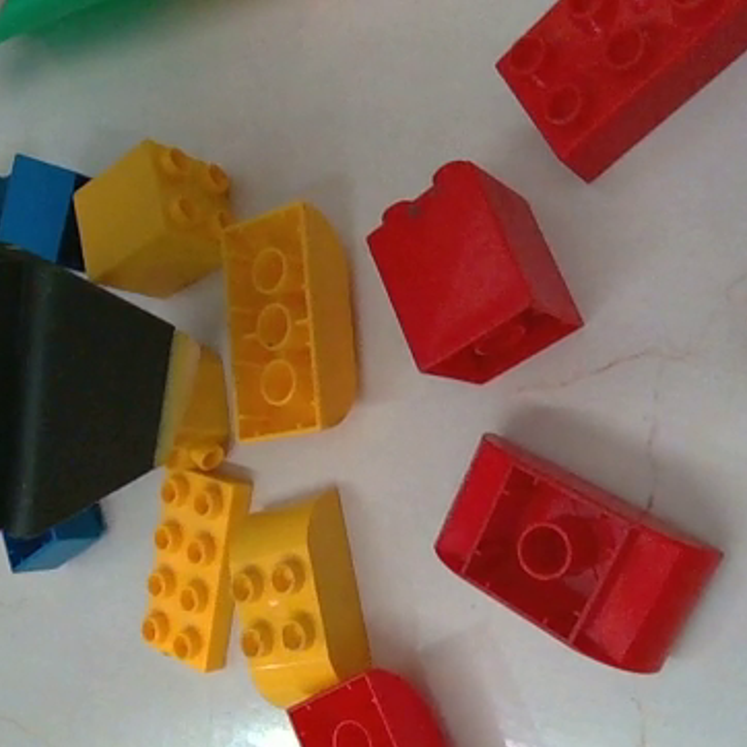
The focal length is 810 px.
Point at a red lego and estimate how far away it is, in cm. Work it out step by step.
Position in the image: (580, 562)
Edge pixels: (456, 497), (683, 620)
Apparent size = sqrt((683 - 456)**2 + (620 - 497)**2) = 258 px
Actual size ~ 5.8 cm
Depth = focal length * actual size / apparent size = 810 * 5.8 / 258 = 18.2 cm
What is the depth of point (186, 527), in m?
0.266
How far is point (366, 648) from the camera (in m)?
0.236
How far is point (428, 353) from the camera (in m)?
0.188
